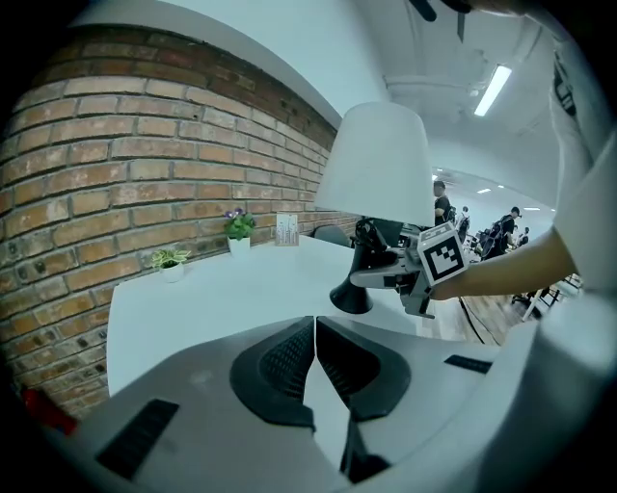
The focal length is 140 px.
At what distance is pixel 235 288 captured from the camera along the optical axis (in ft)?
1.00

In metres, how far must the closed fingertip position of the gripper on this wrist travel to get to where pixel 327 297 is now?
0.21

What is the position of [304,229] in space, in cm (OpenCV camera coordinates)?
(-3.5, -10.0, 85.0)

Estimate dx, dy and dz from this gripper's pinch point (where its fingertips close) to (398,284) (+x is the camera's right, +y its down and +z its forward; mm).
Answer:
(137, 9, 105)

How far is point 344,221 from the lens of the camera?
1.36 meters

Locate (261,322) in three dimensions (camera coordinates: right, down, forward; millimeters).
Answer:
(-84, 131, 229)

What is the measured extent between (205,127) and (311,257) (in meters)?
0.55

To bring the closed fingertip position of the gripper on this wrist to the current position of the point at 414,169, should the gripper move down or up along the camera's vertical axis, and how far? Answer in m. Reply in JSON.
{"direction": "up", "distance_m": 0.153}

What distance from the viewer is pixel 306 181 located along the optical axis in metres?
0.75

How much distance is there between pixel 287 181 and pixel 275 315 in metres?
0.59

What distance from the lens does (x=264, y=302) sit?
0.28m

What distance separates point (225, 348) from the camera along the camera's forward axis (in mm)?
54

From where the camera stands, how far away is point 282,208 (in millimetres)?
665

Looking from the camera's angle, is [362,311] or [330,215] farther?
[330,215]

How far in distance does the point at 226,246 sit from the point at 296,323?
19.19 inches

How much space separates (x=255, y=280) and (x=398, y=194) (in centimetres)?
34.2

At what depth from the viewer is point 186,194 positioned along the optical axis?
32.9 centimetres

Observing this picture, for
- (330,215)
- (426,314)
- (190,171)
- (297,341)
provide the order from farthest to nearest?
(330,215) > (190,171) > (426,314) > (297,341)

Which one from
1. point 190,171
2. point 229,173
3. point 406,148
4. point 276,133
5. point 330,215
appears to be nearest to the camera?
point 406,148

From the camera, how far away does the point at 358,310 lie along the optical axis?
0.884ft

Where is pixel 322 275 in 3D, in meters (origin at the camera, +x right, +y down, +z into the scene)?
(0.035, 0.082, 0.404)

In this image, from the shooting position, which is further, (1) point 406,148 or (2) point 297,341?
(1) point 406,148

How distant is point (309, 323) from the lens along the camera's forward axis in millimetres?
91

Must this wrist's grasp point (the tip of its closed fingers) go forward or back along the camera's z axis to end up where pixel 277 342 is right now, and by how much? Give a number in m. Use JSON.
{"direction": "back", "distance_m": 0.048}

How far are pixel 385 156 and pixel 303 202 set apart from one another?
648 mm

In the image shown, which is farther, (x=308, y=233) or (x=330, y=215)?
(x=330, y=215)

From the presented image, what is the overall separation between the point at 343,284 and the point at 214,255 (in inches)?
16.79
